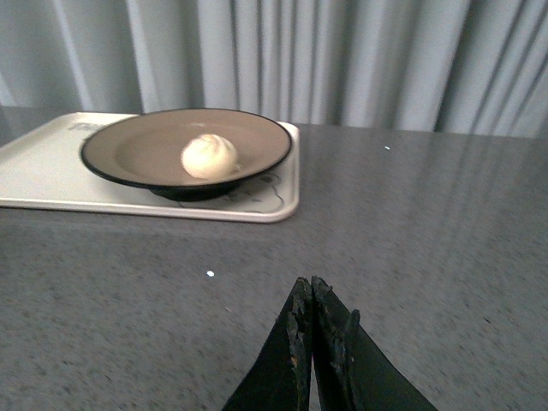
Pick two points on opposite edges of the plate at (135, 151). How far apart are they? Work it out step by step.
Physical span ≈ 21.5 cm
Opposite edges: (80, 154), (287, 154)
Span in the image = 287 - 80 = 207 px
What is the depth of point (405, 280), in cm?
28.7
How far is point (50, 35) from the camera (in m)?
0.59
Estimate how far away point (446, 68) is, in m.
0.53
